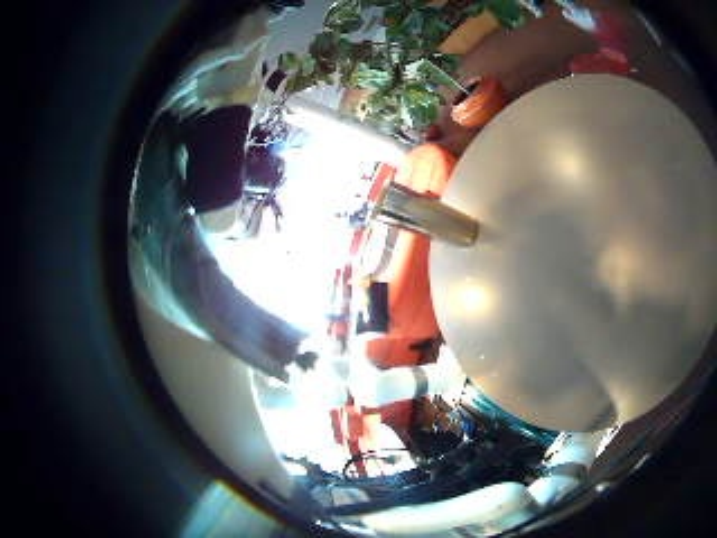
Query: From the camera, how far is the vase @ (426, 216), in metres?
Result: 0.385 m
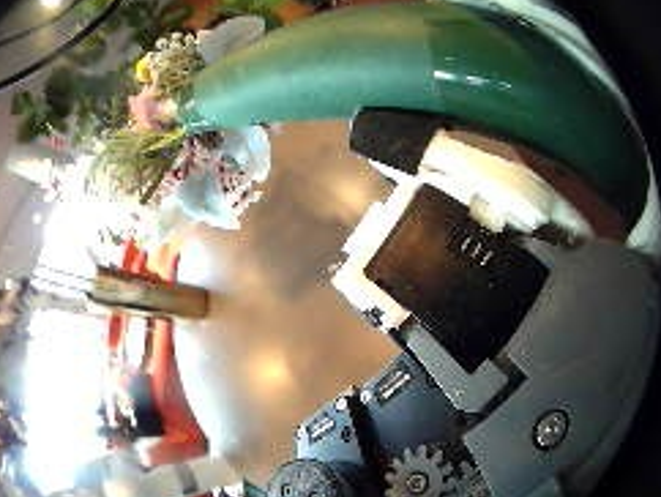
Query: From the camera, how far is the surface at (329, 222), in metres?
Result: 0.342 m
